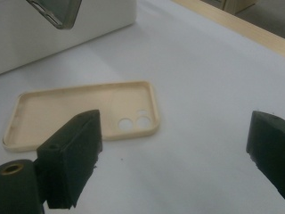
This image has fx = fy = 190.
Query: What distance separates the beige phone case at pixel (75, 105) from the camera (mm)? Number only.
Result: 249
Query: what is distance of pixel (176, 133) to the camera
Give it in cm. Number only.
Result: 21.9
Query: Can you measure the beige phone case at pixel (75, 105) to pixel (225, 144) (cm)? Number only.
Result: 18.4
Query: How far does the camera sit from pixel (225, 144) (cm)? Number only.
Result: 20.7
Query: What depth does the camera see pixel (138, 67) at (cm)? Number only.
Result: 29.1
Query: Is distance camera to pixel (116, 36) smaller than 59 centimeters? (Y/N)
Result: Y.
